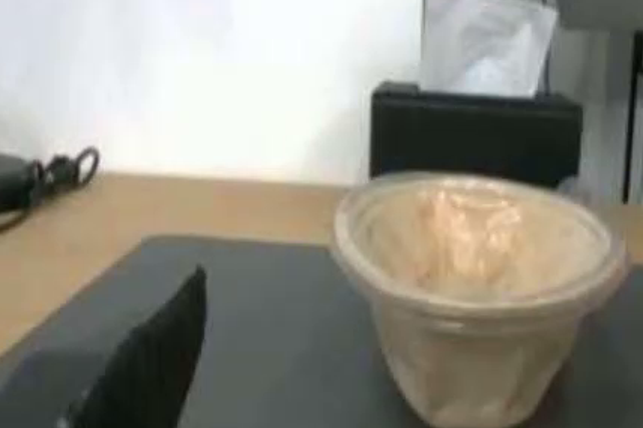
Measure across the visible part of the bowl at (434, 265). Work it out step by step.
True span ≈ 13.7 cm
Edge pixels: (340, 202), (567, 355)
Apparent span = √((567 - 340)² + (355 - 202)²) = 274 px
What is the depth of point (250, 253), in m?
0.58
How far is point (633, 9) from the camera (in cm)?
188.7
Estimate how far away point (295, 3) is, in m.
0.80
